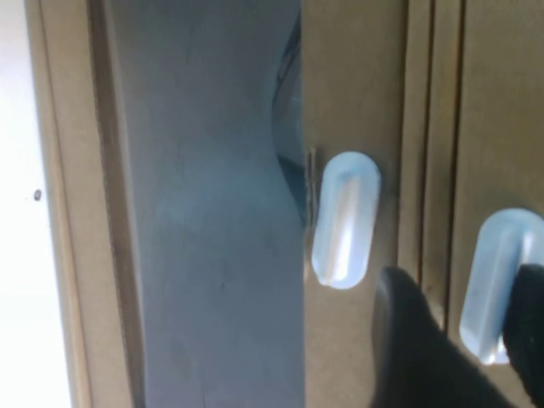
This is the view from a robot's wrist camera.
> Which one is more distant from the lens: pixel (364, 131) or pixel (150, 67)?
pixel (150, 67)
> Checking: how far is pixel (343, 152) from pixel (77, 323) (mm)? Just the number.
135
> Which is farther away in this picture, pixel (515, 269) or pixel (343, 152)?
pixel (343, 152)
